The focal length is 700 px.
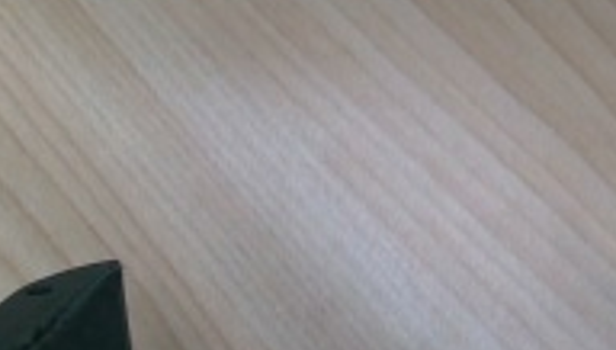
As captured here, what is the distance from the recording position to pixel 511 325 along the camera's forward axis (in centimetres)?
12.5

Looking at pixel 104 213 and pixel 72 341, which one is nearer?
pixel 72 341

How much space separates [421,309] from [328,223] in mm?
23

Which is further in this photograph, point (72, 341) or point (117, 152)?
point (117, 152)

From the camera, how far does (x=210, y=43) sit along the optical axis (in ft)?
0.448

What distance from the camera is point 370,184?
13.1cm

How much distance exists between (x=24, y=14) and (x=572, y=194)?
4.29 inches

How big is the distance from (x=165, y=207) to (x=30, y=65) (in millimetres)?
34

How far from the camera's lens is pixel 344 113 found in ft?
0.446

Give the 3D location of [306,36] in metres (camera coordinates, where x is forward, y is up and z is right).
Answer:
(0.141, 0.027, 0.000)

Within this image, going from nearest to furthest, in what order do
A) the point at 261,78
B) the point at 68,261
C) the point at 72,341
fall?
the point at 72,341 < the point at 68,261 < the point at 261,78

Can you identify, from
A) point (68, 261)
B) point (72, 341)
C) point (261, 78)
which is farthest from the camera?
point (261, 78)

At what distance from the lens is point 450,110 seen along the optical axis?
0.141m

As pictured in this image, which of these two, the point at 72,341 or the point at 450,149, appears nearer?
the point at 72,341

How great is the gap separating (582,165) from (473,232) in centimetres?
3.2

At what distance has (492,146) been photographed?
0.459 feet

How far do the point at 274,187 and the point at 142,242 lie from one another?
0.024m

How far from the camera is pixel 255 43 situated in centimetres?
13.8

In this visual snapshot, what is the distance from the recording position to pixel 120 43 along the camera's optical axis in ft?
0.436

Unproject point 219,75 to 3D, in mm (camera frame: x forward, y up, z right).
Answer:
(134, 18, -16)

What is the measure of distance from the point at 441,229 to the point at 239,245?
0.038 meters

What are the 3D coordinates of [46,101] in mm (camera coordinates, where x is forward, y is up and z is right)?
(126, 12, -44)

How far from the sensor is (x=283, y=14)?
0.467 feet
